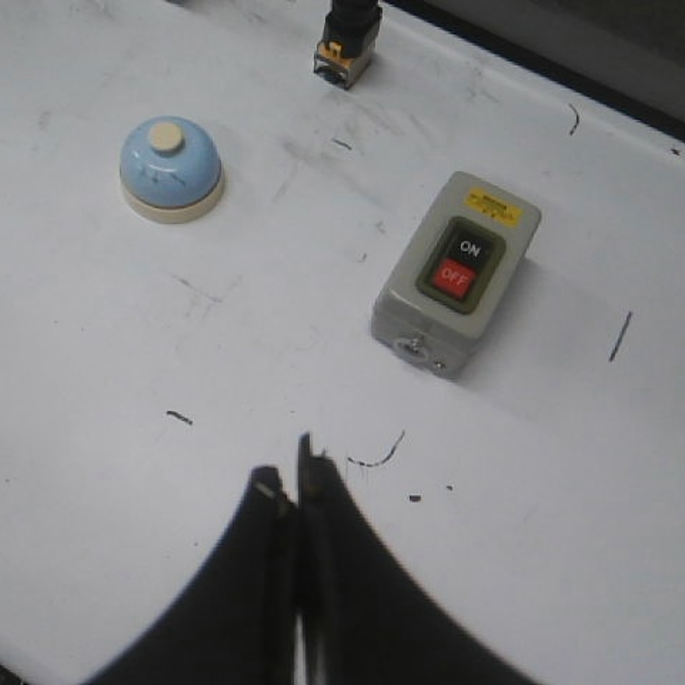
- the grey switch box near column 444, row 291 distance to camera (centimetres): 36
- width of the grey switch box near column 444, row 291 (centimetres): 5
